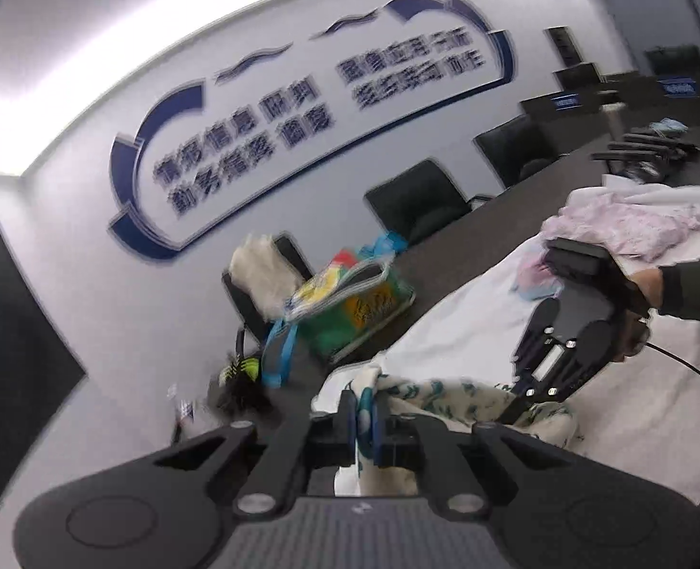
Input: Any pink garment in view?
Output: Yes
Input: Find the white table cover. Give the pixel, then the depth in centimeters.
Output: x=458, y=313, 75 centimetres
Input: Pixel x=193, y=55 is how far from the camera? Measure in centimeters. A rough figure will do. Number only.
Output: 223
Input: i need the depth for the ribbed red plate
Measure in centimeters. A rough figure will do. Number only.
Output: Not visible
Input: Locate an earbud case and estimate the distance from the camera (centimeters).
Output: Not in frame
